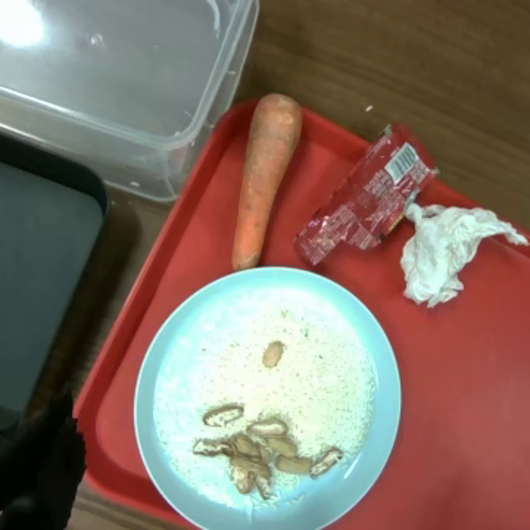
[request] Turning the image 90 degrees clockwise, in which half would the red serving tray near (523,348) land, top or bottom?
[reply] Bottom
[request] Suppose a straight sweep across the picture passes the white tissue and then the red wrapper. Does it end on the left or right side?
[reply] Left
[request] When the red wrapper is spotted before the carrot during a straight side-to-side glance across the photo, toward which side, left or right, is the glance moving?
[reply] Left
[request] Suppose the carrot stays put and the white tissue gets nudged toward it. Seen from the camera, does the white tissue slide right or left?
[reply] Left
